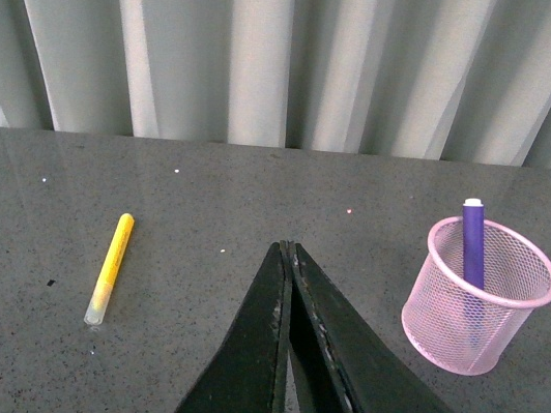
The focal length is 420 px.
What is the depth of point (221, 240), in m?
0.448
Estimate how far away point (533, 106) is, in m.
0.555
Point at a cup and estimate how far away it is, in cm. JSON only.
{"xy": [477, 294], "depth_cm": 27.8}
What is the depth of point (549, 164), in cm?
63.8
